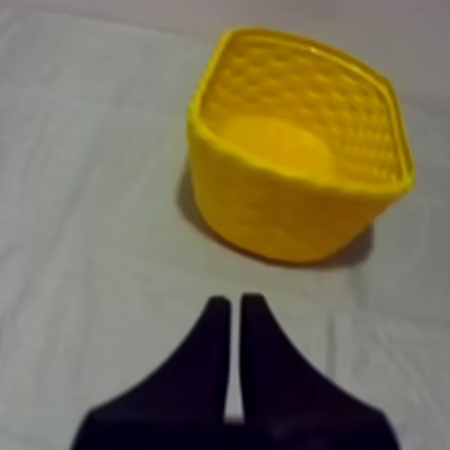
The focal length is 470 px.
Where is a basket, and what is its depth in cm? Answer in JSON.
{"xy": [269, 188], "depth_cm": 31.7}
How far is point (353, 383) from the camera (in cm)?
33.6
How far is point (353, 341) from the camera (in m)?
0.360
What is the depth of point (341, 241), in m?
0.373
